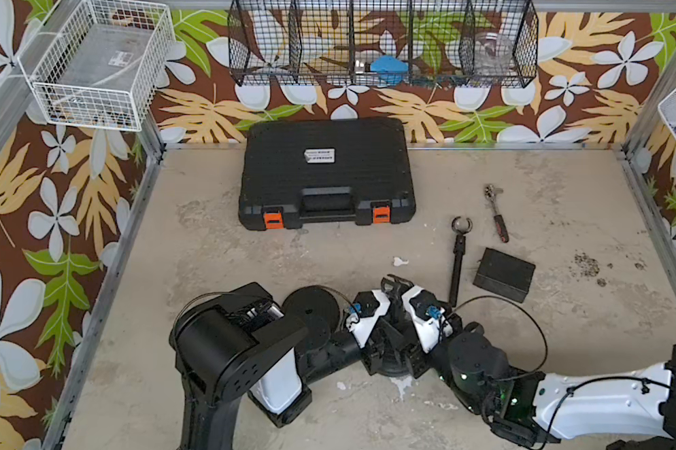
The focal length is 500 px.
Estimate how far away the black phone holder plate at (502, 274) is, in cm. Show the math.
Physical span ≈ 10.5 cm
Edges: (476, 264), (529, 284)
Span in the image = √((529 - 476)² + (284 - 264)²) = 57 px
Depth = focal length · physical span / span in the image = 500 · 10.5 / 57 = 92.1 cm
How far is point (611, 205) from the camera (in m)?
1.133
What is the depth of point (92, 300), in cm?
100.4
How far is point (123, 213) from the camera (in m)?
1.136
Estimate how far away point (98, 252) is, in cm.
102.6
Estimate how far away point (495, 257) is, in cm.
98.7
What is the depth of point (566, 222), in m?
1.094
